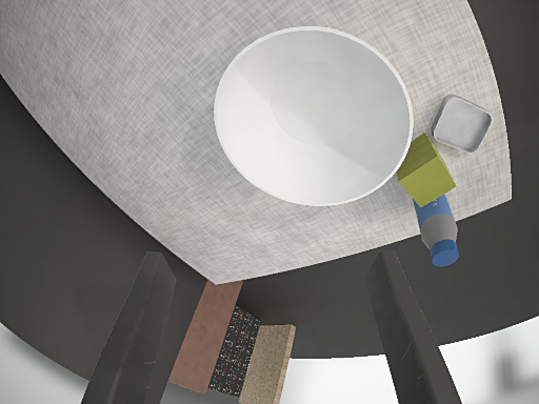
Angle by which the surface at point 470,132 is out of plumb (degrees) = 90
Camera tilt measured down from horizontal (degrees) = 44
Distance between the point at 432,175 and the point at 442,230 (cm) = 5.8
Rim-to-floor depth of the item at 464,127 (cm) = 0.8
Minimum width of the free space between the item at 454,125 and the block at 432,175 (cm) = 0.6
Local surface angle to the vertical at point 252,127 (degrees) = 40
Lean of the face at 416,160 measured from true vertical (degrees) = 0
